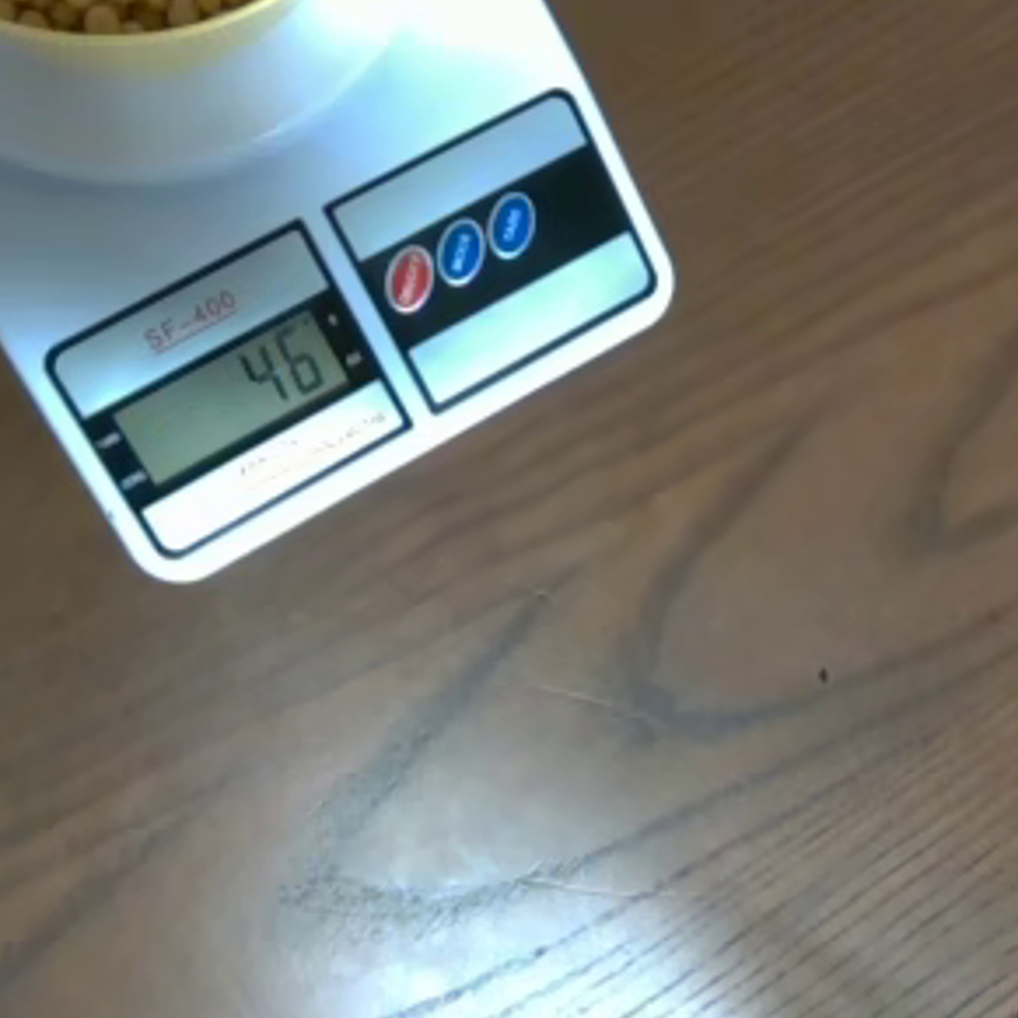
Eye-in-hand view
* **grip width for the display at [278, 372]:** 20 mm.
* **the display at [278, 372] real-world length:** 52 mm.
